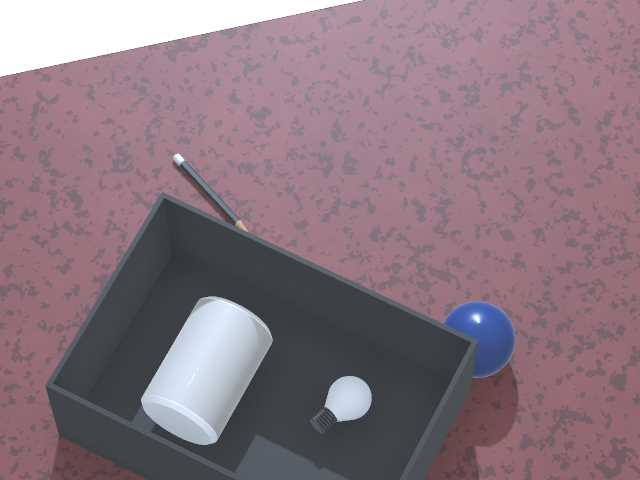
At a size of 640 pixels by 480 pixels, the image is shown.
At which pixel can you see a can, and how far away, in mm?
(207,370), 1992 mm

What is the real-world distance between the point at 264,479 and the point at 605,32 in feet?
1.794

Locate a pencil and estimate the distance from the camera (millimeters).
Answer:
(208,191), 2139 millimeters

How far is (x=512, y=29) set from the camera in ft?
7.285

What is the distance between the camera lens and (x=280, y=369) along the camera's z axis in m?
2.071

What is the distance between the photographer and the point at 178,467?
195.4cm

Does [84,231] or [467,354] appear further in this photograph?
[84,231]

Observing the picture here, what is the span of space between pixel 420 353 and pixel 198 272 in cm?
22.2

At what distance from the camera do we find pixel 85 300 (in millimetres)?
2101

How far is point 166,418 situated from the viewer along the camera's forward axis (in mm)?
2011

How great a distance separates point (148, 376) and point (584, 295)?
1.298ft

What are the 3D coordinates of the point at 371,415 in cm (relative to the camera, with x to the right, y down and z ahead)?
(4.5, 15.3, 205.3)

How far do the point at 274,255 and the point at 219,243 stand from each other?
2.43 inches

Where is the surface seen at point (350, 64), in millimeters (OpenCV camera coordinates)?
(29, -164, 2204)

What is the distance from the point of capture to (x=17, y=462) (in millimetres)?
2037

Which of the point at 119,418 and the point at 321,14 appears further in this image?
the point at 321,14

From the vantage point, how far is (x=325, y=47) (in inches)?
87.05

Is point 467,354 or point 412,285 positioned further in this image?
point 412,285

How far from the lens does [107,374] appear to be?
2.068 m
